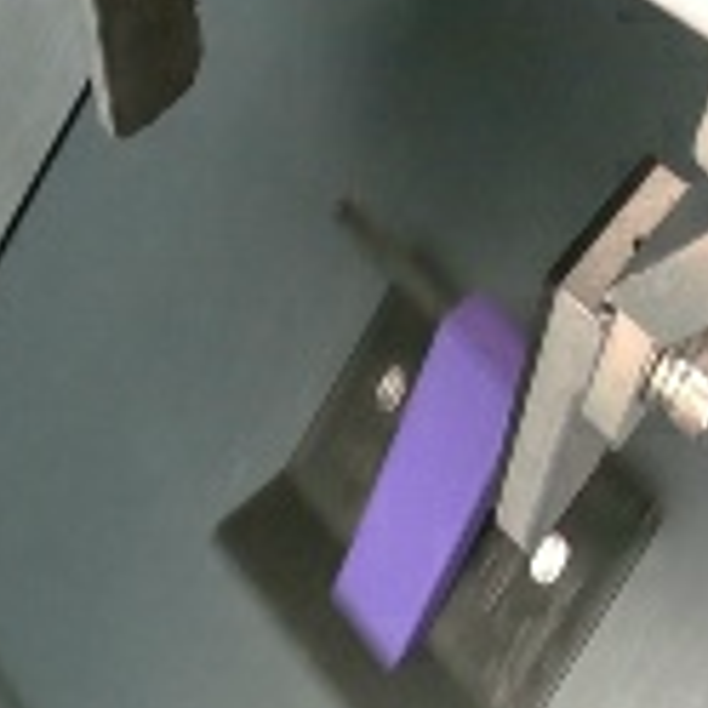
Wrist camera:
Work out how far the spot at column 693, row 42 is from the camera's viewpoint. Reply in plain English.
The spot at column 693, row 42 sits about 0.339 m away.

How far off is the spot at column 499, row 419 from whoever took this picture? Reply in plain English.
I'd estimate 0.263 m.

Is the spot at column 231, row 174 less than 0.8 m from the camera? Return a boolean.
True

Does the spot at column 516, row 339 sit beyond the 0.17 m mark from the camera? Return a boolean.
True

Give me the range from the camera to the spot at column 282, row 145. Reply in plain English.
0.387 m or so.

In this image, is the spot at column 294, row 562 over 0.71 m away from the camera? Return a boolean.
False

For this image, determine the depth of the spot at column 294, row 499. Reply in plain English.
I'd say 0.351 m.

